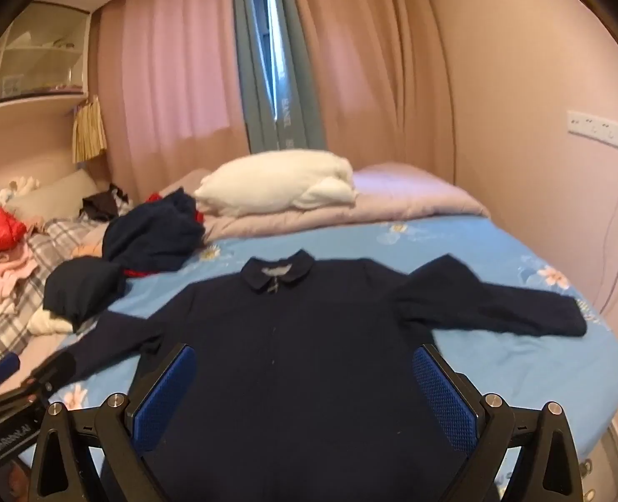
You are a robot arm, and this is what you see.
pixel column 463, row 155 distance to camera	133.4cm.
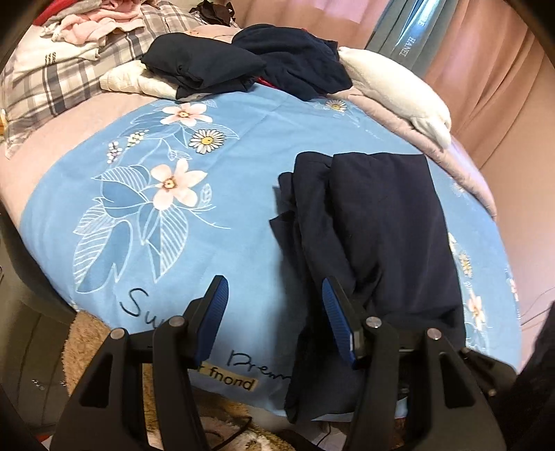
pixel column 209, row 114 distance to camera	36.6cm.
